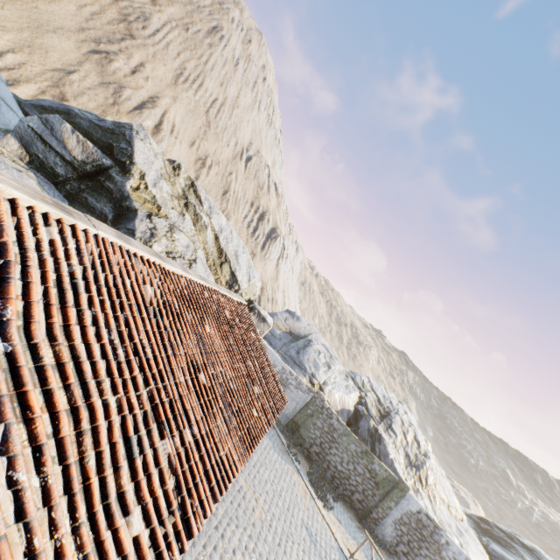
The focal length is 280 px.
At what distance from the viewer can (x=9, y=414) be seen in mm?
2104

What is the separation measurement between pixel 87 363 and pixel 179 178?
52.9 feet

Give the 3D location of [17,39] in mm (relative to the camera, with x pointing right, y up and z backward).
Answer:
(-21437, 19582, -22828)

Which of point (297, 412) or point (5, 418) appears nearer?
point (5, 418)

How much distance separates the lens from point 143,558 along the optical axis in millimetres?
2572

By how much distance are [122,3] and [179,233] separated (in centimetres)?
3919

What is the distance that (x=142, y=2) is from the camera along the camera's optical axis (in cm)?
3678

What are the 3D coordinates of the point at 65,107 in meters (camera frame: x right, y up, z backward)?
(-11.68, 9.39, -15.22)

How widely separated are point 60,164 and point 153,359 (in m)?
13.5

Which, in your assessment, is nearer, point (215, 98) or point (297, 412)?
point (297, 412)

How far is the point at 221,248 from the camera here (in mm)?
17922

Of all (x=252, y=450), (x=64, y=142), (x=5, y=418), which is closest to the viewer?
(x=5, y=418)

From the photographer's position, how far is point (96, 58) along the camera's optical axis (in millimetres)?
28234

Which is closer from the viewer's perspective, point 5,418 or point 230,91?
point 5,418

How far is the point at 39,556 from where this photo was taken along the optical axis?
1892 millimetres

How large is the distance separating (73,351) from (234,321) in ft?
20.4

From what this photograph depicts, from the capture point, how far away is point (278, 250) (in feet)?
156

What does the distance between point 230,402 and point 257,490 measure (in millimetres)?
7058

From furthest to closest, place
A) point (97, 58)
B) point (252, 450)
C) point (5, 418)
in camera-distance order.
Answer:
point (97, 58), point (252, 450), point (5, 418)

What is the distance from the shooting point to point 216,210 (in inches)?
738

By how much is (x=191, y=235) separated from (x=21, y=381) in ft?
45.6

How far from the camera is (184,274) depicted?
6.73m

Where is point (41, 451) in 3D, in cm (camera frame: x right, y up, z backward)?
(-187, -135, -220)
